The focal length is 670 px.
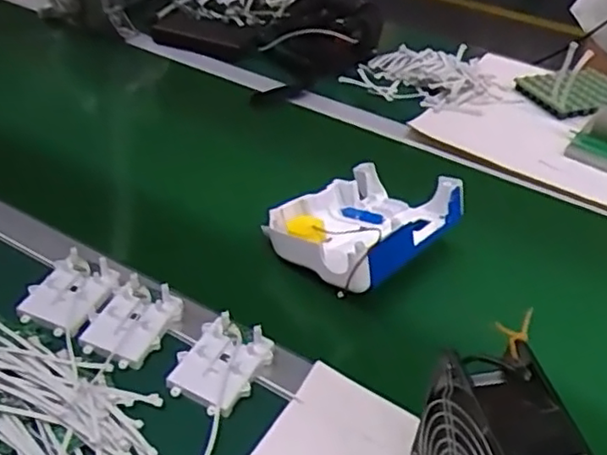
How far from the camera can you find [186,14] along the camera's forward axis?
1096 millimetres

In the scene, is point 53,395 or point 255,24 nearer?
point 53,395

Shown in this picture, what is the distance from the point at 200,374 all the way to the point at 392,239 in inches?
8.60

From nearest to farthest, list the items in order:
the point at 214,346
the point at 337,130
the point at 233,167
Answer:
the point at 214,346
the point at 337,130
the point at 233,167

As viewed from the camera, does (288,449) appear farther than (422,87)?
No

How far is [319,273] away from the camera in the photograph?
0.65 m

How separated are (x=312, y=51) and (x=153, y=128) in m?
0.28

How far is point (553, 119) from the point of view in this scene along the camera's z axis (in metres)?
0.95

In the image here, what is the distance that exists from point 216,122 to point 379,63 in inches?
10.52

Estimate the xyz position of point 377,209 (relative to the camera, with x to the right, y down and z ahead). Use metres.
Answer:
(0.082, -0.020, 0.744)

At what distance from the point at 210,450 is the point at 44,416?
0.13 metres

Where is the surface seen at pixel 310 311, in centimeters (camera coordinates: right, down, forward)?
(0.7, 8.7, 69.1)

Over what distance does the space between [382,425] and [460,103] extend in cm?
57.3

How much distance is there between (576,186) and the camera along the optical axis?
2.798 ft

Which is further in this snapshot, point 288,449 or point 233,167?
point 233,167

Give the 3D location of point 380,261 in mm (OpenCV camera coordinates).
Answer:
(72, 32, 628)

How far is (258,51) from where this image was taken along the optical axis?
3.379ft

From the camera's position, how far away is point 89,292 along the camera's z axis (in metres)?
0.61

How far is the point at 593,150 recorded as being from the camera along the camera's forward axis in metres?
0.90

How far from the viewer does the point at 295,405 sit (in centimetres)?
55.5

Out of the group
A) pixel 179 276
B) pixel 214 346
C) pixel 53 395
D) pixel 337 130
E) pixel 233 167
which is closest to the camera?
pixel 53 395

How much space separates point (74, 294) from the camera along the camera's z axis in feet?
1.99

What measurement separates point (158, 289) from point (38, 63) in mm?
660
